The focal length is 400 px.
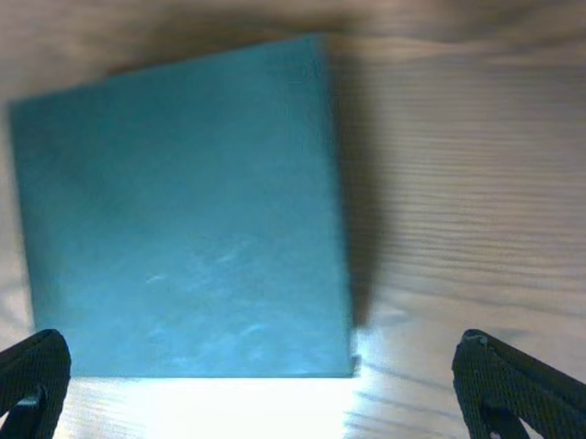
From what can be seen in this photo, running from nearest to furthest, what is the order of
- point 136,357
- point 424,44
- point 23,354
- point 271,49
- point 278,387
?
point 23,354
point 271,49
point 136,357
point 424,44
point 278,387

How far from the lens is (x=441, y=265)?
0.960ft

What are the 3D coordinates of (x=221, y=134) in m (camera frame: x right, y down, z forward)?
(-0.040, -0.047, 0.219)

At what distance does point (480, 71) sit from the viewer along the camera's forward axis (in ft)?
0.90

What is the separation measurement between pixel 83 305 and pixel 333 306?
159 mm

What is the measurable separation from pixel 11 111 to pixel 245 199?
16.1 centimetres

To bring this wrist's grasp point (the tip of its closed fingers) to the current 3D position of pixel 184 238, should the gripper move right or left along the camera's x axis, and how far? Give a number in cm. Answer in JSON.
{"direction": "left", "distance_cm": 5.5}

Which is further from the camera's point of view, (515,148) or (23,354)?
(515,148)

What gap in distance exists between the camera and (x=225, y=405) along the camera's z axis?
1.086 ft

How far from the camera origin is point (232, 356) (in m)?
0.23

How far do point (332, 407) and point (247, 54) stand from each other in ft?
0.88

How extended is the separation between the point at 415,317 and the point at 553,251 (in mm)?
101

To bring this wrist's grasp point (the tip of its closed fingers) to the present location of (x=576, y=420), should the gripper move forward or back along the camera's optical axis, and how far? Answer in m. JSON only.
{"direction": "back", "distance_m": 0.030}

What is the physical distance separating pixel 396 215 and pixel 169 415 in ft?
0.85

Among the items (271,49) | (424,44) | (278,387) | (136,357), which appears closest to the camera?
(271,49)

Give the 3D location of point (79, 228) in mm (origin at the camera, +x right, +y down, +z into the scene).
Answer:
(-134, 6, 238)

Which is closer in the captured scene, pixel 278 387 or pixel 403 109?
pixel 403 109

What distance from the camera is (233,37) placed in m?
0.29

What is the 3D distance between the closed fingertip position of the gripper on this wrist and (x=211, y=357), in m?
0.15

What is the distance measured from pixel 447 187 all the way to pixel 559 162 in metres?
0.07

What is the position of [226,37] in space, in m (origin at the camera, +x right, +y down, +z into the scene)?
(-0.050, -0.138, 0.293)

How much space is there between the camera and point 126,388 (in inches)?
13.50

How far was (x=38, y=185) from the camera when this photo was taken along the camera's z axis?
238mm

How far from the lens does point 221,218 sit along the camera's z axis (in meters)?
0.22

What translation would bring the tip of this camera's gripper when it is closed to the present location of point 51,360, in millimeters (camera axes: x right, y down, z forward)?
(-46, -3, -11)

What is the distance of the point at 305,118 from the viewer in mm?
213

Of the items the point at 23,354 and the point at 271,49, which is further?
the point at 271,49
